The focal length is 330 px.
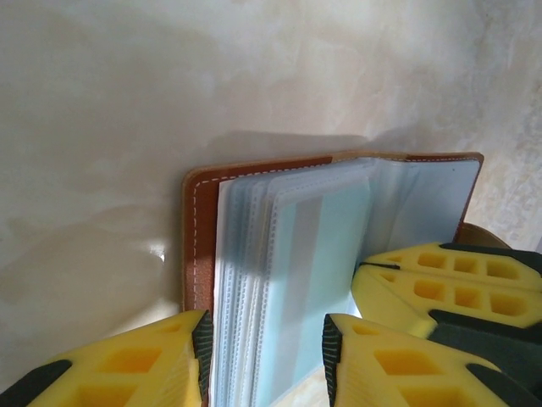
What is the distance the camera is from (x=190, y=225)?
88 mm

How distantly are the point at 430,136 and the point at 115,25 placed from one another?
15.7 cm

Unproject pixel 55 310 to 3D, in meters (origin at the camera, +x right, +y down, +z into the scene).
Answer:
(-0.051, 0.025, 0.079)

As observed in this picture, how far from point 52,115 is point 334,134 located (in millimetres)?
89

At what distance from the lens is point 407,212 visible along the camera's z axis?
0.504ft

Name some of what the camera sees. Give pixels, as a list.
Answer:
- clear sleeve pages [246, 254]

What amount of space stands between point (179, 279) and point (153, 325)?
21mm

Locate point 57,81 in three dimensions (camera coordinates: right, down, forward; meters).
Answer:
(-0.041, -0.024, 0.064)

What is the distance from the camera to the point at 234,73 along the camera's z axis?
8.8 centimetres

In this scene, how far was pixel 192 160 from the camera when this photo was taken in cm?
8.9

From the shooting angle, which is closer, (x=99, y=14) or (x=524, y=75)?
(x=99, y=14)

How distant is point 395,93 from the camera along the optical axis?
13.9 cm

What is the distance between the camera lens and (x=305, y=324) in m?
0.129

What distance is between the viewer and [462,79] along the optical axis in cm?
17.3

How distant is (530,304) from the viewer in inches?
4.24

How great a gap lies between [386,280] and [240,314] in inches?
2.32

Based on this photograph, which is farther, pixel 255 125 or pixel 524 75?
pixel 524 75

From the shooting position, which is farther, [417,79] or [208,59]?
[417,79]
